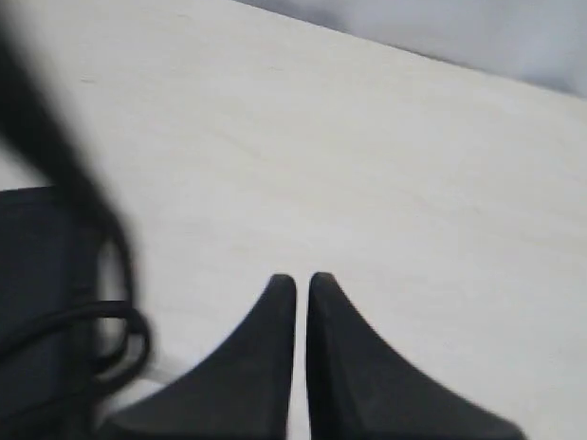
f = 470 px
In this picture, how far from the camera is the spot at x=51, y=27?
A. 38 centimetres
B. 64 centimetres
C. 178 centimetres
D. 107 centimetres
A
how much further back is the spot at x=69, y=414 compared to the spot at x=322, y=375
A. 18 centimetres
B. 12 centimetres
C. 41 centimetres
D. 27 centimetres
B
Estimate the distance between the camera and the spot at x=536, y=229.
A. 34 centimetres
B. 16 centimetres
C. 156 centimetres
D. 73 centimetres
A
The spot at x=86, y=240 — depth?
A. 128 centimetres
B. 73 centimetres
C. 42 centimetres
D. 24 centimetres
D
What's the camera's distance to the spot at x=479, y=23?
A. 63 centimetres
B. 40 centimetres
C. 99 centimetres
B
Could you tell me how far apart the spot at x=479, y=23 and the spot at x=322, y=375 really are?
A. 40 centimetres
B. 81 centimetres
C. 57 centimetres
A
